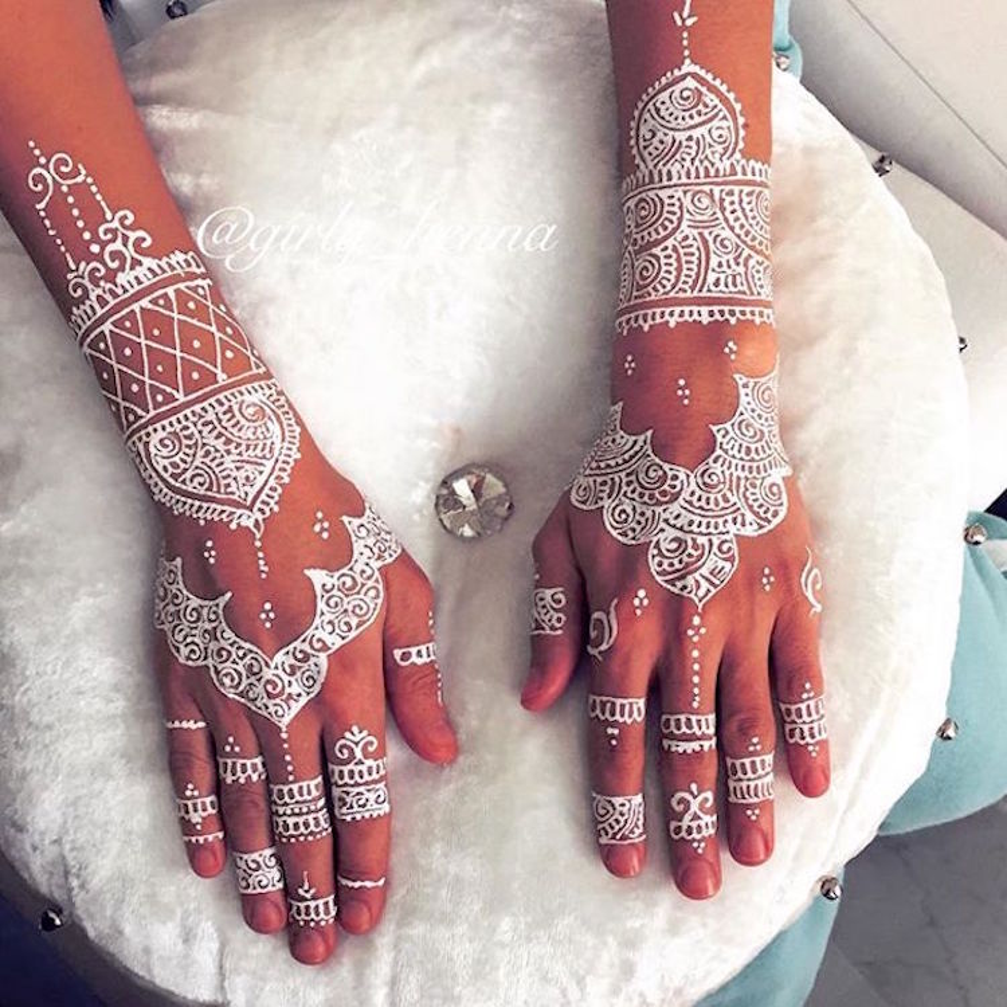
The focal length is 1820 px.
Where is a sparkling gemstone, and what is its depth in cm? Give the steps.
Pixel: (473, 502)
Edge pixels: (437, 498), (513, 505)
Span in the image = sqrt((513 - 437)**2 + (505 - 498)**2) = 76 px
True span ~ 2.6 cm
Distance = focal length * true span / span in the image = 1820 * 2.6 / 76 = 62.3 cm
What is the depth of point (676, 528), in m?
0.570
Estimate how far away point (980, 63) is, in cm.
80.6
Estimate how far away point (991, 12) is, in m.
0.798
